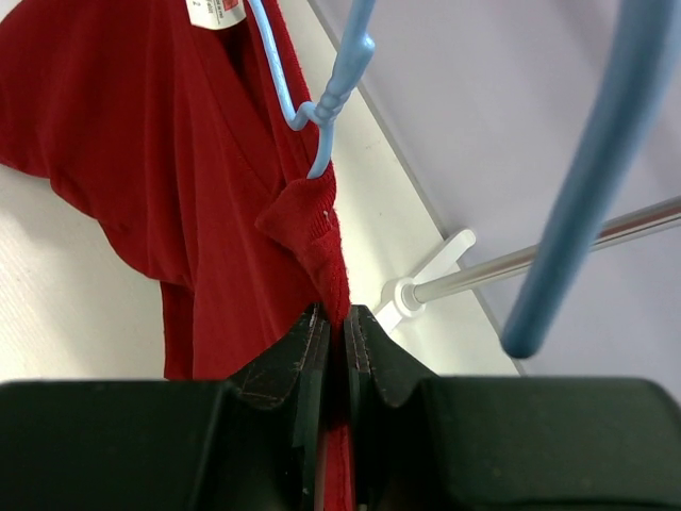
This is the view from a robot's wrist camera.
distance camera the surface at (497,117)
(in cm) 55.4 centimeters.
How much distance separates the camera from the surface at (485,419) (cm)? 3.1 centimeters.
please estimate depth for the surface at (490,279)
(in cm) 44.5 centimeters.
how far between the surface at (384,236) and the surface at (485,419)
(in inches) 22.2 inches.
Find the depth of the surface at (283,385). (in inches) 3.0 inches.
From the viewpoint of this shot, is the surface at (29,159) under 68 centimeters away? Yes.
